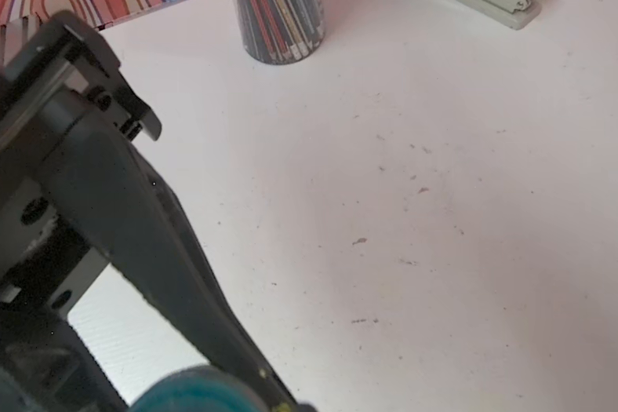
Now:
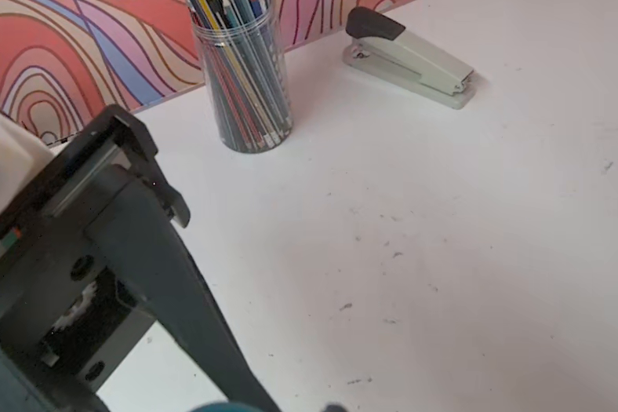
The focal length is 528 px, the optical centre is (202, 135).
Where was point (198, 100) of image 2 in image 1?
[222, 0]
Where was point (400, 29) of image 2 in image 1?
out of view
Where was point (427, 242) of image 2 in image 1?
[459, 179]
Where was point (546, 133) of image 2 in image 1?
out of view
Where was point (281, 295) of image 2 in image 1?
[292, 222]
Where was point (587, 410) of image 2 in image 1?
[613, 381]
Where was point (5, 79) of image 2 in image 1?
out of view
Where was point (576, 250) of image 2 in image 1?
out of view
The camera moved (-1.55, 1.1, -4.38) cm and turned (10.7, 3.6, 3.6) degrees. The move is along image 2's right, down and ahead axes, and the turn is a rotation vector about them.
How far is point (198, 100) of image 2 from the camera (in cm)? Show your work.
In image 1: (222, 0)
Lens distortion: small, but non-square pixels can throw off triangulation
Estimated depth ~ 65.4 cm
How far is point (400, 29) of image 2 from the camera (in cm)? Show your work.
In image 1: out of view, so can't triangulate
Estimated depth ~ 57.0 cm
